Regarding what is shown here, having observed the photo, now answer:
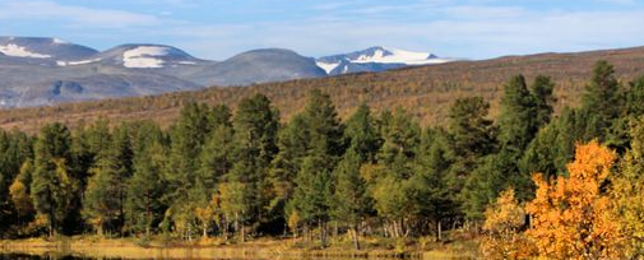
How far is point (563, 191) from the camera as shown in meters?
47.8

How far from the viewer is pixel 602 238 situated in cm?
4752

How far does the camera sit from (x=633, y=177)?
1779 inches

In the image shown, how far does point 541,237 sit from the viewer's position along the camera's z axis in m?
48.7

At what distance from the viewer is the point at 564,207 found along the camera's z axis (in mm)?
48978

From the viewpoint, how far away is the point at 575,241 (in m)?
47.5

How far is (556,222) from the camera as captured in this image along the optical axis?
1873 inches

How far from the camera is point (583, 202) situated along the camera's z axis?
156 feet

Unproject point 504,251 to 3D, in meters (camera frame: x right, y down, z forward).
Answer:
(9.32, 6.26, 48.35)

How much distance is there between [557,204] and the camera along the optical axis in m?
48.5

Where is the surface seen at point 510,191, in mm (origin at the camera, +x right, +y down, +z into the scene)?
(12791, 4226, 64272)
